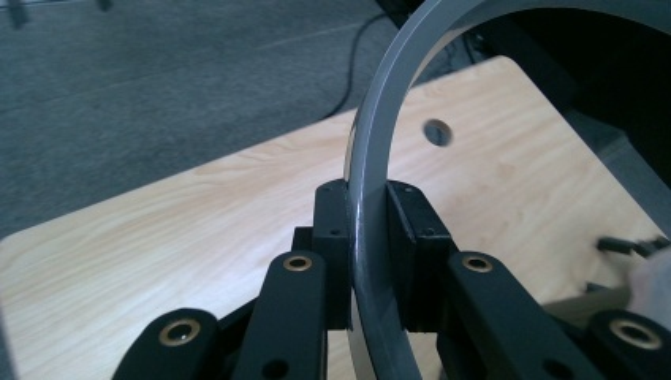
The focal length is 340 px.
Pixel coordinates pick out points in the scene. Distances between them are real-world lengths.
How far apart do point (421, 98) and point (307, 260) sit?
1.702ft

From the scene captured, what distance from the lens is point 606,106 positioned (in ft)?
3.818

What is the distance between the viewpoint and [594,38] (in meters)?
1.124

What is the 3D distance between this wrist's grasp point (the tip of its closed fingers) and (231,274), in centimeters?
29.9

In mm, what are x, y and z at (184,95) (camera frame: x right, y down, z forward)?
(-507, -317, 1147)

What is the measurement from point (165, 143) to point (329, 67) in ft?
2.188

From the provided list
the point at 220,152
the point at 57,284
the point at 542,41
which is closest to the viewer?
the point at 57,284

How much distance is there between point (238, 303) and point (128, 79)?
107.6 cm

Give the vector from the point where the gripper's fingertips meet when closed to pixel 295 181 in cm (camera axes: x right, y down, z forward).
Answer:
(-6.1, -1.9, 32.3)

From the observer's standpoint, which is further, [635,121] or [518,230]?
[635,121]

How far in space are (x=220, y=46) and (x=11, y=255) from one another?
3.640ft

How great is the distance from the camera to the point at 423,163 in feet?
1.612

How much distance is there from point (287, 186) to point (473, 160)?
0.284m

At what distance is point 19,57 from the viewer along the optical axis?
107.5 cm

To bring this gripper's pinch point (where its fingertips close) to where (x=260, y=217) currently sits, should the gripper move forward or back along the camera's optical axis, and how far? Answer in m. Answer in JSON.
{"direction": "forward", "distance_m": 0.293}

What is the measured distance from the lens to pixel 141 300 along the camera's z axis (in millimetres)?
345

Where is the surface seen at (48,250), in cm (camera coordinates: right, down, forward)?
(-29.1, 6.1, 34.4)

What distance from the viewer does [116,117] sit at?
106.4cm

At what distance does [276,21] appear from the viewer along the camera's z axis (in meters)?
1.379

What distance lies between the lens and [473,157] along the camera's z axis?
0.518m

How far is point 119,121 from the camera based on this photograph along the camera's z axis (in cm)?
106.2

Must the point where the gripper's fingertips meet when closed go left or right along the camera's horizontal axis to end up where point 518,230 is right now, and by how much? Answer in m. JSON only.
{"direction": "right", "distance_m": 0.247}

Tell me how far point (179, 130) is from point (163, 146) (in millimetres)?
73

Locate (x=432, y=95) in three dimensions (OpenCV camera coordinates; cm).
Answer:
(15.6, -15.2, 55.2)

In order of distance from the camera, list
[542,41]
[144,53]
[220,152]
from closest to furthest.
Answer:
[220,152] < [144,53] < [542,41]

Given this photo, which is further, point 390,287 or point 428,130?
point 428,130

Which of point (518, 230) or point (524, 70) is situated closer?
point (518, 230)
